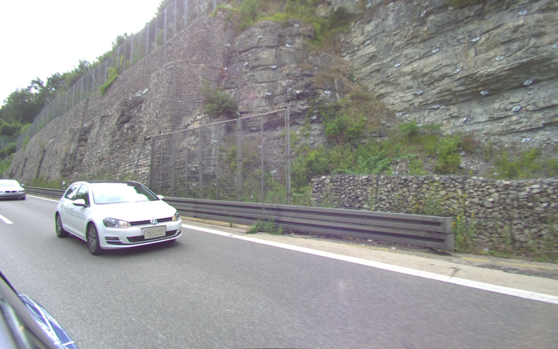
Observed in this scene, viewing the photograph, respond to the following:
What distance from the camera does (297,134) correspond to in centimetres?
1595

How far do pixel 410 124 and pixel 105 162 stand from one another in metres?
20.3

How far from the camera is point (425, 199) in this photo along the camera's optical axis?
718 cm

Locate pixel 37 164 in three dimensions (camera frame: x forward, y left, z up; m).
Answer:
(34.59, 28.33, 1.03)

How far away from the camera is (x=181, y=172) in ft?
50.1

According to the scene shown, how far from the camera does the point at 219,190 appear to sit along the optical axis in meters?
11.9

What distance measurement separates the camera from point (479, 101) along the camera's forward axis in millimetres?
14383

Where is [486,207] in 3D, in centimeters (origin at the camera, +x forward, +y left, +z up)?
(649, -474, -74)

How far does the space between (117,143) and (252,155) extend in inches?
444

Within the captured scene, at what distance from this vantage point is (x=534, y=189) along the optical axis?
20.1 feet

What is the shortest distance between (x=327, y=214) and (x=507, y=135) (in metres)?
10.9

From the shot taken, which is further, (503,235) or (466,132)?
(466,132)

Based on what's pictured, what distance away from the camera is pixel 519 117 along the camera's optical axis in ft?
41.0

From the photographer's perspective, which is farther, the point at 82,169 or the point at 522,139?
the point at 82,169

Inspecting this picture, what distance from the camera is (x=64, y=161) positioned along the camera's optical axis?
2826 cm

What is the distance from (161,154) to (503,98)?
16273 millimetres

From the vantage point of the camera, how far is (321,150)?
15229 mm

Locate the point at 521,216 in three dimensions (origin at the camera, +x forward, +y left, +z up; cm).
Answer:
(612, -521, -88)

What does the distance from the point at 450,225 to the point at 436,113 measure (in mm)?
11207

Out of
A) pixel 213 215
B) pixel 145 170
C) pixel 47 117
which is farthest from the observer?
pixel 47 117

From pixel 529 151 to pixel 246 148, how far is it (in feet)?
40.9

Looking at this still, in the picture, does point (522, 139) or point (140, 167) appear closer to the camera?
point (522, 139)

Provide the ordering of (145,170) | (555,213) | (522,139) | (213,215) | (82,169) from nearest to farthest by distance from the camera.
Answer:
(555,213) → (213,215) → (522,139) → (145,170) → (82,169)
